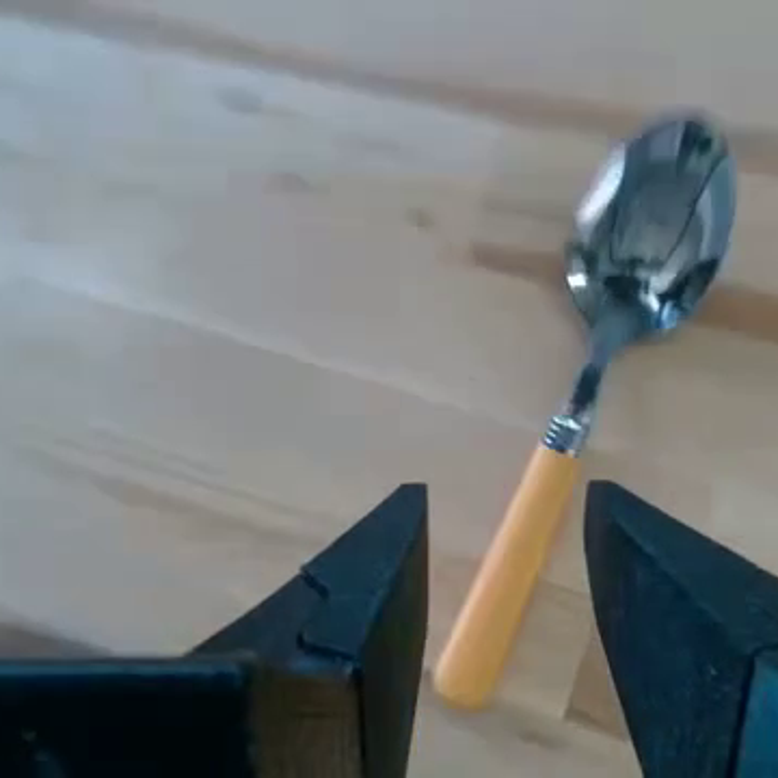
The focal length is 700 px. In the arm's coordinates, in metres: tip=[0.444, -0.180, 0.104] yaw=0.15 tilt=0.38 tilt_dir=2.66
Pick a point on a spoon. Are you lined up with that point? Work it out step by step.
Spoon: pixel (653, 223)
Spot straight below the gripper: (593, 404)
Error right in the picture ≈ 0.016 m
Error up in the picture ≈ 0.052 m
Picture right, in the arm's axes = (cos(yaw), sin(yaw)) = (cos(0.15), sin(0.15)) = (0.989, 0.149)
Picture up, in the arm's axes = (-sin(yaw), cos(yaw)) = (-0.149, 0.989)
Move = error right · picture right + error up · picture up = 0.016 · (0.989, 0.149) + 0.052 · (-0.149, 0.989) = (0.008, 0.054) m
New position = tip + move = (0.444, -0.180) + (0.008, 0.054) = (0.452, -0.126) m
Distance to move = √(0.008² + 0.054²) = 0.055 m
Lined up (within 0.02 m)? 0.055 ≥ 0.02, so no
